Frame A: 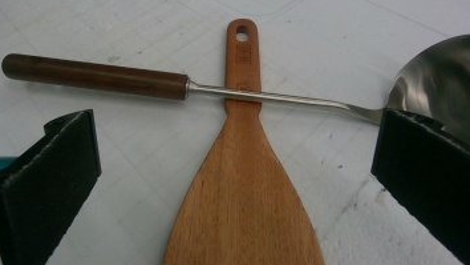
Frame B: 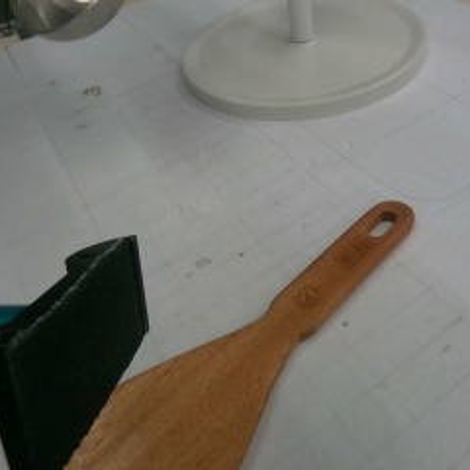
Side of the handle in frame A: left.
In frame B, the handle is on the right.
